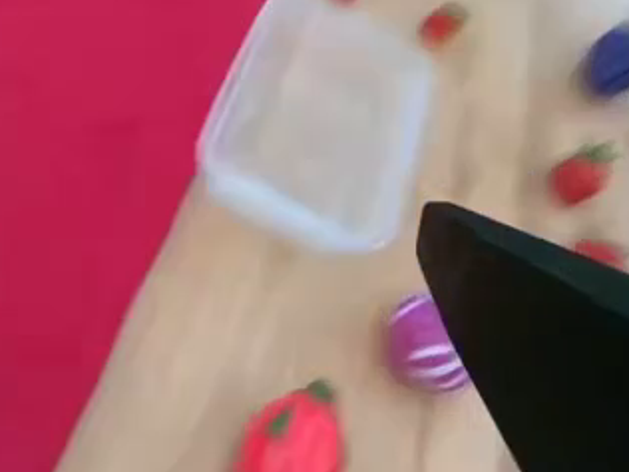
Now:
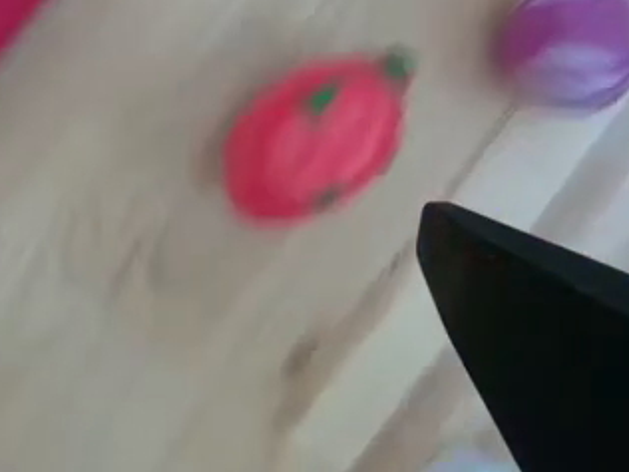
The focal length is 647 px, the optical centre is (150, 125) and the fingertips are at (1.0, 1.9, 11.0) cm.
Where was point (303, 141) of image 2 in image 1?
[281, 459]
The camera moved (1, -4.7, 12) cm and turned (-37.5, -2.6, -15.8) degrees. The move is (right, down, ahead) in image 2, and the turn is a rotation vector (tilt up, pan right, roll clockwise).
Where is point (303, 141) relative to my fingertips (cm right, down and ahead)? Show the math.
In image 1: (281, 459)
Lens distortion: small
With the camera's turn undone = (281, 459) rotated by (37.5, 2.6, 15.8) degrees = (266, 39)
Parallax in y = 39 - 141 = -102 px
Pixels from centre = 39 - 125 = -86 px
Depth = (focal length * move down - pixels from centre * move ahead) / parallax = (647 * (-4.7) - (-86) * 12) / (-102) = (-3040.9 - (-1032)) / (-102) = -2008.9 / (-102) = 19.7 cm
Right of the camera = (x - centre x) * depth / focal length = (303 - 150) * 19.7 / 647 = 4.7 cm
Down from the camera = (y - centre y) * depth / focal length = (141 - 125) * 19.7 / 647 = 0.5 cm
From the fingertips = (right, down, depth) - fingertips = (4.7, 0.5, 19.7) - (1.0, 1.9, 11.0) = (3.7, -1.4, 8.7) cm
Would closing now pinch that exact spot? no
